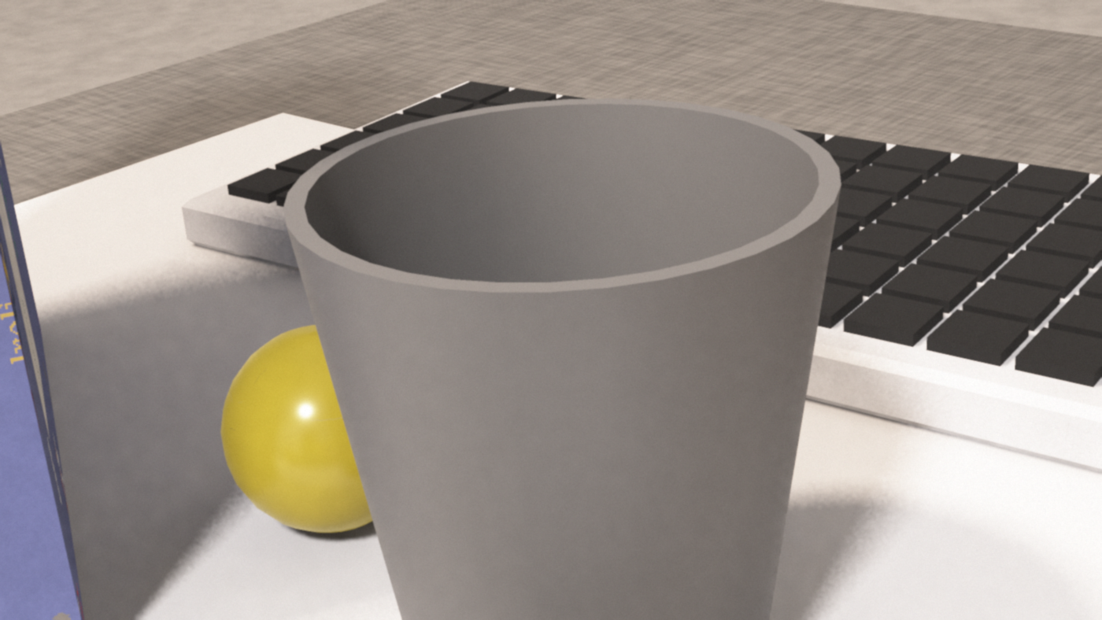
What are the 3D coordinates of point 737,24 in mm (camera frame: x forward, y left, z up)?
(640, -75, 116)

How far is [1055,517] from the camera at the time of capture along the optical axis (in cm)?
29.6

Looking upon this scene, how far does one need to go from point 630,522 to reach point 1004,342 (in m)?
0.14

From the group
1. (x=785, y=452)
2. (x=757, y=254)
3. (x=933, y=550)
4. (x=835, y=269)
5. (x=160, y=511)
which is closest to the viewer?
(x=757, y=254)

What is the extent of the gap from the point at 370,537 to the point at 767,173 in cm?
11.2

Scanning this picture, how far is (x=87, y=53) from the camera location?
3423 mm

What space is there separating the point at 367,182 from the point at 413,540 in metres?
0.06

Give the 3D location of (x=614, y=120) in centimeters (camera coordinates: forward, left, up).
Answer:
(25.9, -1.0, 3.1)

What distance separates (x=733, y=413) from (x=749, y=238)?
48 mm

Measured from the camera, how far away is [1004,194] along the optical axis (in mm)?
401

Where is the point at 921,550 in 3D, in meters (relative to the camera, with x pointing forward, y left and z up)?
(0.288, -0.068, -0.044)

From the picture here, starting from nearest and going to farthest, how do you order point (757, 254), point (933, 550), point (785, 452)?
point (757, 254)
point (785, 452)
point (933, 550)

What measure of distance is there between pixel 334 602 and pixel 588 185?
89 millimetres

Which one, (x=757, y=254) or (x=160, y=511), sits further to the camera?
(x=160, y=511)

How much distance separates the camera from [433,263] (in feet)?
0.85

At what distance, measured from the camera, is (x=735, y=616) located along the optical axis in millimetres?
231

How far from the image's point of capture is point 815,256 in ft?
0.69

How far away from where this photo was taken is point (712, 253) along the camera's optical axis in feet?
0.84

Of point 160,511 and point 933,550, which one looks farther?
point 160,511

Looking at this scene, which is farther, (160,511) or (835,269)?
(835,269)

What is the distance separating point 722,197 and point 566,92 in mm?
322

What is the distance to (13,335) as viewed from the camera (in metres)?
0.24

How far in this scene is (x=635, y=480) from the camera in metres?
0.21
